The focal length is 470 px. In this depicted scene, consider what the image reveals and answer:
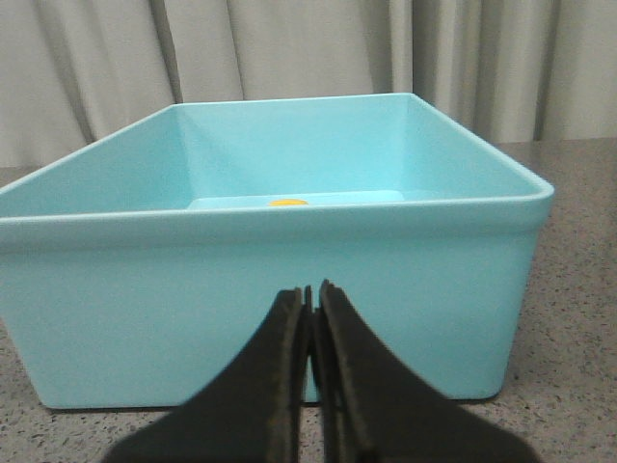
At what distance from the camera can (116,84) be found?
0.652 m

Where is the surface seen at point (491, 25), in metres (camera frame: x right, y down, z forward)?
(0.250, -0.253, 0.655)

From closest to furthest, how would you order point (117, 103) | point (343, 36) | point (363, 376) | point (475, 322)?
point (363, 376), point (475, 322), point (343, 36), point (117, 103)

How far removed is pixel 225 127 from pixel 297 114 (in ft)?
0.243

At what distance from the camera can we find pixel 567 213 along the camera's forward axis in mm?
420

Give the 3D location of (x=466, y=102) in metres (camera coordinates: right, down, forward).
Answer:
(0.227, -0.156, 0.689)

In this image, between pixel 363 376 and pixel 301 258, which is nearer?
pixel 363 376

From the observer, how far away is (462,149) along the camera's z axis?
286mm

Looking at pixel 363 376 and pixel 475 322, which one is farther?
pixel 475 322

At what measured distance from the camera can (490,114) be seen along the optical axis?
2.279ft

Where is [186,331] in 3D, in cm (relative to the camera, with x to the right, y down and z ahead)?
(-5.2, 5.1, 20.2)

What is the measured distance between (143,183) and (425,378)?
0.855 ft

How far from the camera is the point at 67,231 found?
0.181 meters

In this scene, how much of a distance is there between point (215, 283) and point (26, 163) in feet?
2.108

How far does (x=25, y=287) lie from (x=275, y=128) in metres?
0.315

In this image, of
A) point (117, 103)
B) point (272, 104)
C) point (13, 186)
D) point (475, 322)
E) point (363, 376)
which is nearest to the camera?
point (363, 376)

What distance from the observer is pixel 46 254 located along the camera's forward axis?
0.186 metres

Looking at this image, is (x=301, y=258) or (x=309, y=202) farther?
(x=309, y=202)

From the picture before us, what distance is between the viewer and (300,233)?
181 mm

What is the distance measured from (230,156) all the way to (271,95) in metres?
0.215

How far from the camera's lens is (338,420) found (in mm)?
81

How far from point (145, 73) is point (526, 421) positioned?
0.597 meters

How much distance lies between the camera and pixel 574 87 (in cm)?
65.8
